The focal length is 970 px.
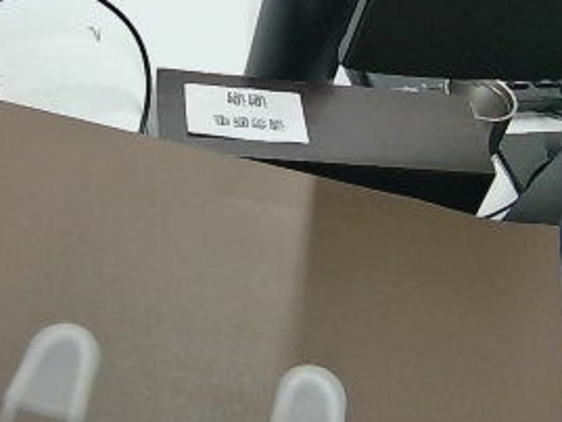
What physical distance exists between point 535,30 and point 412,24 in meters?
0.083

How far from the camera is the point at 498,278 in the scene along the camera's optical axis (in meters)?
0.530

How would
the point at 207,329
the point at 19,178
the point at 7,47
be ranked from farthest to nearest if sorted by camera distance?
1. the point at 7,47
2. the point at 19,178
3. the point at 207,329

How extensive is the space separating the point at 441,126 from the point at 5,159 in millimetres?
301

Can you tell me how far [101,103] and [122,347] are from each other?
11.81 inches

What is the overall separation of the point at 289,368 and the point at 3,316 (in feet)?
0.439

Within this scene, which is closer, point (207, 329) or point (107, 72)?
point (207, 329)

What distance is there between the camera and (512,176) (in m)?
0.745

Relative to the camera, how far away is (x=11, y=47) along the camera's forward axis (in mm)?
729

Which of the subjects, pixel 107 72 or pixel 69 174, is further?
pixel 107 72

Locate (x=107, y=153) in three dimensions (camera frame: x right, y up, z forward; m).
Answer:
(-0.095, 0.032, 0.532)

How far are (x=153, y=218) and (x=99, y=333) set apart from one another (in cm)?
7.6

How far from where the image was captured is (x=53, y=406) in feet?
0.843

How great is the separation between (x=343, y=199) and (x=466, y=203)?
15.0 centimetres

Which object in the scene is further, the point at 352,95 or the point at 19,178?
the point at 352,95

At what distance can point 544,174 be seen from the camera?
0.699m

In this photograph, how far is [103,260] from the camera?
1.591 ft

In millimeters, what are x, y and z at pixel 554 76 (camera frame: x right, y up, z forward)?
(178, 87, 619)

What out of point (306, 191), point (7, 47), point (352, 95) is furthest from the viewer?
point (7, 47)

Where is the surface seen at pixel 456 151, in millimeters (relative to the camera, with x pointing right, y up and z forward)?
(119, 40, 653)

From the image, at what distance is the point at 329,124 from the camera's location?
0.644 metres

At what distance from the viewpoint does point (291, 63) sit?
70.8 centimetres

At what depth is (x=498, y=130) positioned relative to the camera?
723 mm
